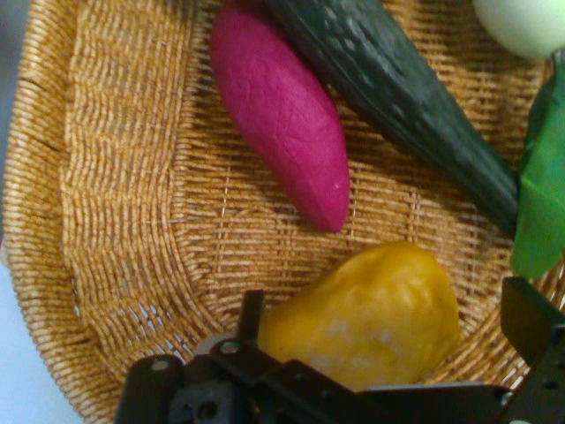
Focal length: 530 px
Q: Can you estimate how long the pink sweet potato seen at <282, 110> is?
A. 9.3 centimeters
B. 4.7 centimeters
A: A. 9.3 centimeters
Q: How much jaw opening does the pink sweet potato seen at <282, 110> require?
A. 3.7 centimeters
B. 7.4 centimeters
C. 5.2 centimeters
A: A. 3.7 centimeters
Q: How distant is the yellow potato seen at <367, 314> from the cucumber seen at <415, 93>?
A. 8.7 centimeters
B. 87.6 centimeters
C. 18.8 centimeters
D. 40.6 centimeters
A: A. 8.7 centimeters
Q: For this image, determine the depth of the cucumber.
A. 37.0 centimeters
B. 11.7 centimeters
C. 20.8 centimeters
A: C. 20.8 centimeters
